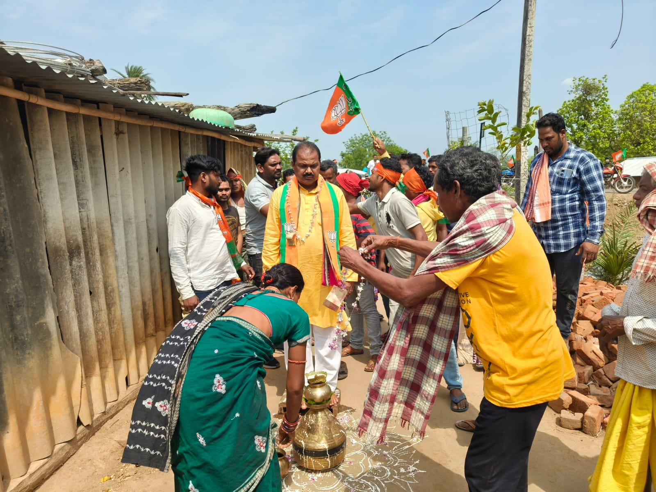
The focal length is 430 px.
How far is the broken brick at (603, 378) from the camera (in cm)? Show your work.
Edges: (597, 369), (608, 387)
Actual span ≈ 21.5 cm
Span in pixels = √((608 - 597)² + (387 - 369)²) = 21 px
Distance from the camera = focal length × actual span / span in pixels = 430 × 21.5 / 21 = 440.2 cm
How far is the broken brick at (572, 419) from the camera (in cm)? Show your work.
Edges: (558, 419), (582, 419)
Actual span ≈ 20.6 cm
Span in pixels = 582 - 558 = 24 px
Distance from the camera = focal length × actual span / span in pixels = 430 × 20.6 / 24 = 369.1 cm
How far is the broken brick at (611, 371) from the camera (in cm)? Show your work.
Edges: (609, 362), (617, 380)
Actual span ≈ 19.5 cm
Span in pixels = √((617 - 609)² + (380 - 362)²) = 20 px
Distance from the camera = focal length × actual span / span in pixels = 430 × 19.5 / 20 = 419.2 cm
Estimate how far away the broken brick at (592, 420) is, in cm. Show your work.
Edges: (597, 405), (589, 435)
Actual span ≈ 25.8 cm
Span in pixels = √((597 - 589)² + (435 - 405)²) = 31 px
Distance from the camera = focal length × actual span / span in pixels = 430 × 25.8 / 31 = 357.9 cm
